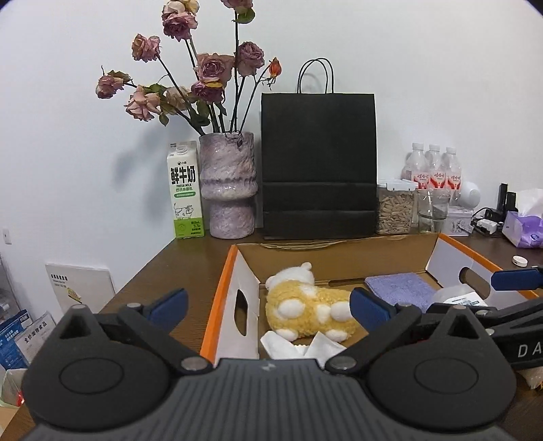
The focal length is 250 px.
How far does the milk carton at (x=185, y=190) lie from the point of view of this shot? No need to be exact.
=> 57 centimetres
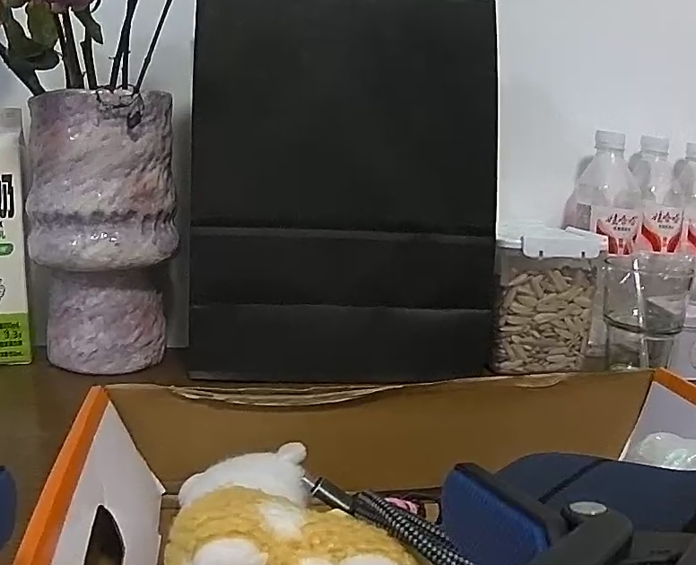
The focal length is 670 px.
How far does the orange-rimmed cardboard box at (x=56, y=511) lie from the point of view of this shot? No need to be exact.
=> 20 centimetres
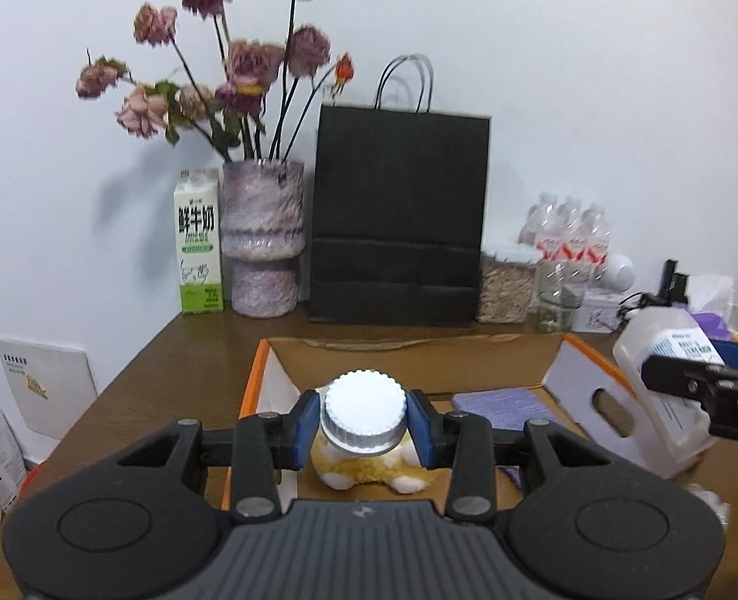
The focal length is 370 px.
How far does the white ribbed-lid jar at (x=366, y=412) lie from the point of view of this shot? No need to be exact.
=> 14 centimetres
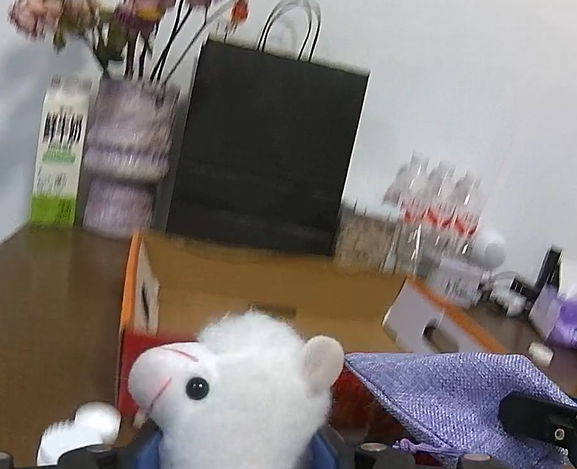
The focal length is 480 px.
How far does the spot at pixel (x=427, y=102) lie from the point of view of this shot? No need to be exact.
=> 84 centimetres
